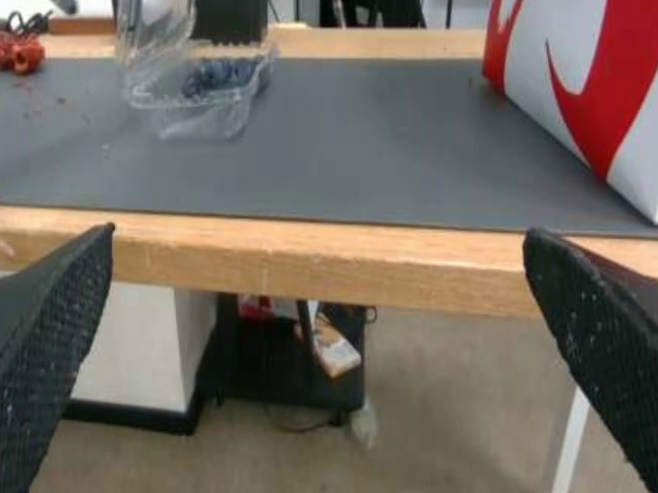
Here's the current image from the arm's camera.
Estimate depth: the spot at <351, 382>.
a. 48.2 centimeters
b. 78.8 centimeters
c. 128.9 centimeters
c
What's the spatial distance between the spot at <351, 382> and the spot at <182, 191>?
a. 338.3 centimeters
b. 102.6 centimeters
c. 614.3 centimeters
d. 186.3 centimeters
b
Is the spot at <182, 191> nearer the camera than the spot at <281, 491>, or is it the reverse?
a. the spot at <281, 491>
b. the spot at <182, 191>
b
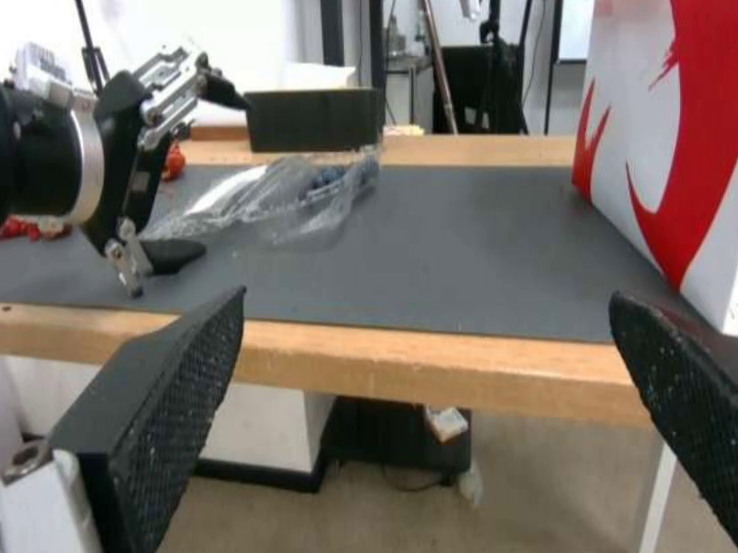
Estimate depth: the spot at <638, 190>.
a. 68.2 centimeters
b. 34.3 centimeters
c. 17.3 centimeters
b
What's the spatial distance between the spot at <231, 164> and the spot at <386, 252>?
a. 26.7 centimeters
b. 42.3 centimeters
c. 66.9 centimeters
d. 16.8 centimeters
b
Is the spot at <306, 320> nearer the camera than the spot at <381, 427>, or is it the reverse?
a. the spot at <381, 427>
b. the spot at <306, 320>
b
